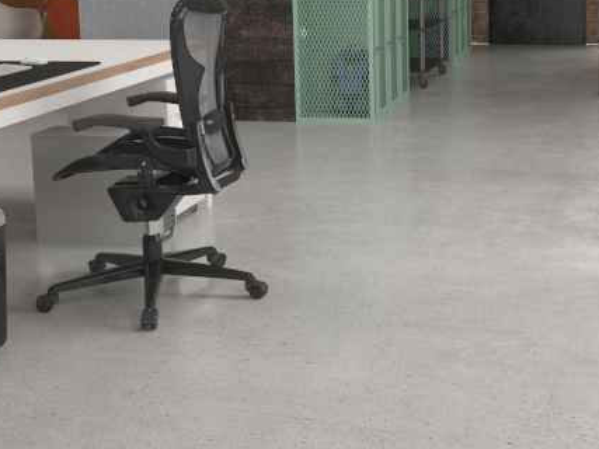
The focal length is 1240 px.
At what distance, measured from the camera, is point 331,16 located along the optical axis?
324 inches

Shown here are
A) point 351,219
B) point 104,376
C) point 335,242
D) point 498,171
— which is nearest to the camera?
point 104,376

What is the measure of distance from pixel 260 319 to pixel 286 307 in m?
0.14

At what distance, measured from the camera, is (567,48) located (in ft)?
39.5

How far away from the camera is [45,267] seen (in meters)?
4.90

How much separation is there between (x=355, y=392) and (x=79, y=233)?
6.74 ft

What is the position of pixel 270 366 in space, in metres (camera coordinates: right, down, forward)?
(-0.08, 0.42, 3.74)

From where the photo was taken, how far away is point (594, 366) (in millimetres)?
3617

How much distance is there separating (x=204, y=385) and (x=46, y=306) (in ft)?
3.07

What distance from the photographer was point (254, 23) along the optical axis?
8015 millimetres

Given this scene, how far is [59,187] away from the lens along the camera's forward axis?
5.19 metres

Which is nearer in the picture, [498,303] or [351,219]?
[498,303]

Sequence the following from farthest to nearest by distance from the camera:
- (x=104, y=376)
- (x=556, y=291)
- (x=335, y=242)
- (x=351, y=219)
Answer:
1. (x=351, y=219)
2. (x=335, y=242)
3. (x=556, y=291)
4. (x=104, y=376)

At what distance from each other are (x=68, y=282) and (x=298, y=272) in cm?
85

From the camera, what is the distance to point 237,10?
803 centimetres

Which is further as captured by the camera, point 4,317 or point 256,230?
point 256,230

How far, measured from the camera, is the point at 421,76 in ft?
31.0

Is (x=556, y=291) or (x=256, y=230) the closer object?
(x=556, y=291)

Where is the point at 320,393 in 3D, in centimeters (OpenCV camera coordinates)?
(6, 47, 352)

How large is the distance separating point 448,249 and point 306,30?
11.9 feet

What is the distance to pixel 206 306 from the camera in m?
4.33

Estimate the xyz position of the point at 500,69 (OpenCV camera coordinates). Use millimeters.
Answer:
(1722, -1330, 10527)

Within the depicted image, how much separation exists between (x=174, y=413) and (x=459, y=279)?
1.45 meters
